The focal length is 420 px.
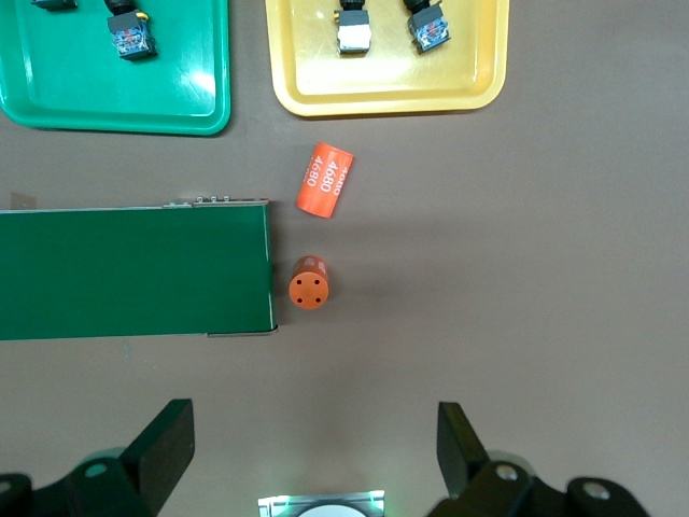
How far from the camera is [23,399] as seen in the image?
1.898 feet

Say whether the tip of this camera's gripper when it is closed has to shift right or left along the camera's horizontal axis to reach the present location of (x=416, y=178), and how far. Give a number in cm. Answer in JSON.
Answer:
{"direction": "right", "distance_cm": 9.7}

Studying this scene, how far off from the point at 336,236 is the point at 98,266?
27.8 cm

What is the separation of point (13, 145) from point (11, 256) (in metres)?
0.139

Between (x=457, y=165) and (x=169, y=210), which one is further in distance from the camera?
(x=457, y=165)

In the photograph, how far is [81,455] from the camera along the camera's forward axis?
1.993ft

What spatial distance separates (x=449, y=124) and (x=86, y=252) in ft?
1.464

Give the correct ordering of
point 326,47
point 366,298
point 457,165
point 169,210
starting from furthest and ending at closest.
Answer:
1. point 366,298
2. point 457,165
3. point 326,47
4. point 169,210

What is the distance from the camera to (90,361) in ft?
1.865

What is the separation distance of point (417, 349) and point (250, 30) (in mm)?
456

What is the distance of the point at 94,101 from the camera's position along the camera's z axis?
482mm

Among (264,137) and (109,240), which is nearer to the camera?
(109,240)

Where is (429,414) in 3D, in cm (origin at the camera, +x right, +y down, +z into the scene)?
(12.1, 22.9, 61.8)

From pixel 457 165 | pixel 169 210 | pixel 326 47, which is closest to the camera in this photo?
pixel 169 210

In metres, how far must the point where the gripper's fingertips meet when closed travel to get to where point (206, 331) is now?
0.365

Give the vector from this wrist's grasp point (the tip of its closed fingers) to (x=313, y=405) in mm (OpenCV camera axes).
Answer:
(-38, 151, 440)

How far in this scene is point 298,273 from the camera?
0.480 metres

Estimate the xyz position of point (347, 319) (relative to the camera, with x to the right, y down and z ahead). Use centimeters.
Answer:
(0.0, 8.1, 57.1)

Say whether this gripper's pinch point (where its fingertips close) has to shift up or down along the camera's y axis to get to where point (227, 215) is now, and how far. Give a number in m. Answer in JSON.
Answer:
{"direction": "up", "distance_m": 0.108}

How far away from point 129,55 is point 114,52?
0.033 metres

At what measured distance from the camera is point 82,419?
0.592m

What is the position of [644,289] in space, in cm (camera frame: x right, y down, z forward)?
(41.8, 4.1, 58.1)

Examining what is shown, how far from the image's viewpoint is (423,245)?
548mm

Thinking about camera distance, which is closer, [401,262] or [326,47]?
[326,47]

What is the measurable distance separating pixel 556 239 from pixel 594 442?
34.4cm

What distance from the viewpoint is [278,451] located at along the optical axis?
622 millimetres

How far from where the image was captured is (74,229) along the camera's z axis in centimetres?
45.1
